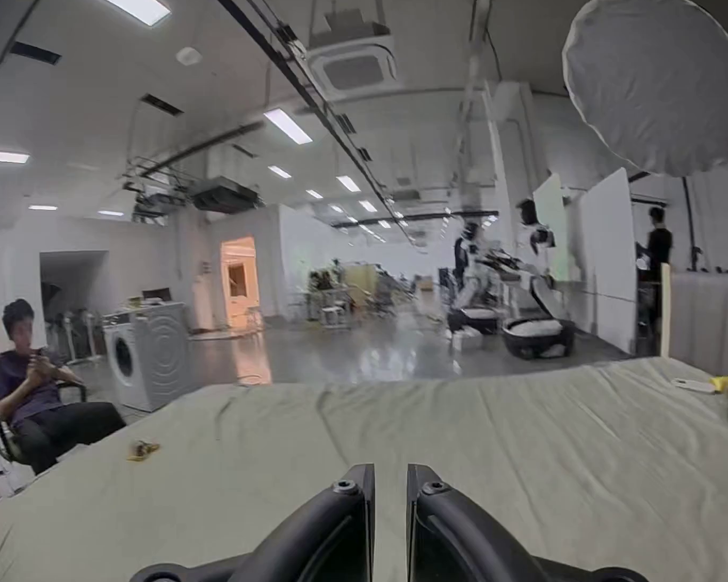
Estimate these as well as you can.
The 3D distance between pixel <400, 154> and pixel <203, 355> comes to 658 cm.
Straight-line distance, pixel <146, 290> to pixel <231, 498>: 777 cm.
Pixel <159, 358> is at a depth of 213 cm.
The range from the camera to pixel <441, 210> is 767 cm.
